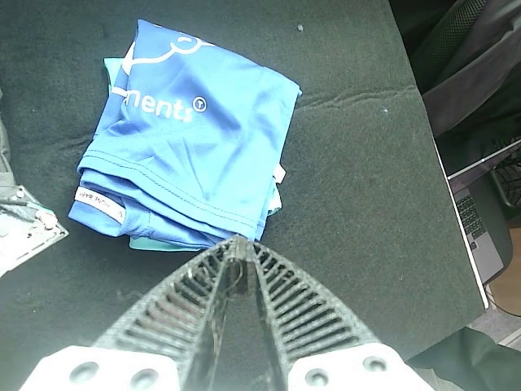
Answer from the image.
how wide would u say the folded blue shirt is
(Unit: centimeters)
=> 17.1 cm
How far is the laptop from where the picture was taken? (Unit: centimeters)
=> 92.8 cm
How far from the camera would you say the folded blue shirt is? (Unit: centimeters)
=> 32.4 cm
